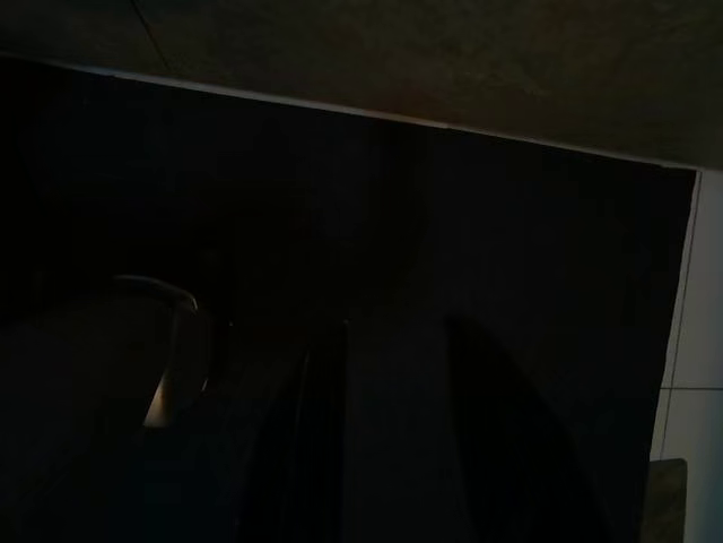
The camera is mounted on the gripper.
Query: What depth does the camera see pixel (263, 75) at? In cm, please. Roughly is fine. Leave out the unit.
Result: 54
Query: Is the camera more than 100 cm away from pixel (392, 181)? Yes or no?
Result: no
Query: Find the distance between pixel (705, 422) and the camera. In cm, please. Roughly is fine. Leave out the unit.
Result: 81
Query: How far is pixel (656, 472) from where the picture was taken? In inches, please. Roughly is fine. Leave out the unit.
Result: 31
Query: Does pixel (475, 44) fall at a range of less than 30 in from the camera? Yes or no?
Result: yes
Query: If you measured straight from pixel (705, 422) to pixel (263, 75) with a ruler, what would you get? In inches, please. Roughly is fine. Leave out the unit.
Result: 36
